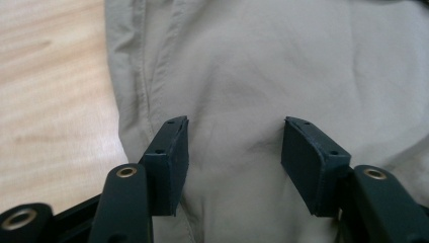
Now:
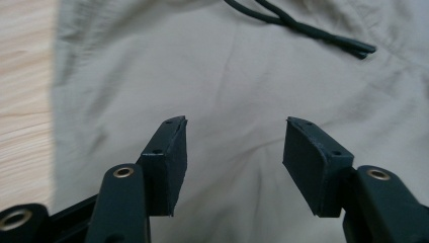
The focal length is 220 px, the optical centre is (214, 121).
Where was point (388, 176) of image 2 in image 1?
on the gripper
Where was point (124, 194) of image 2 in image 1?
on the gripper
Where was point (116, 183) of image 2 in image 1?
on the gripper
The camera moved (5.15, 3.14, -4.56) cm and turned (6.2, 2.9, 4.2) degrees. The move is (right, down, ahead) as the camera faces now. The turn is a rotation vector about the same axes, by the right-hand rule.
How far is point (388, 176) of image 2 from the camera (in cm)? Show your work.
Same point in image 1: it moves with the camera, so can't triangulate
Depth by eye ≈ 6.5 cm
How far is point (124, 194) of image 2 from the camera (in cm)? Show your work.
Same point in image 1: it moves with the camera, so can't triangulate
Depth by eye ≈ 5.9 cm
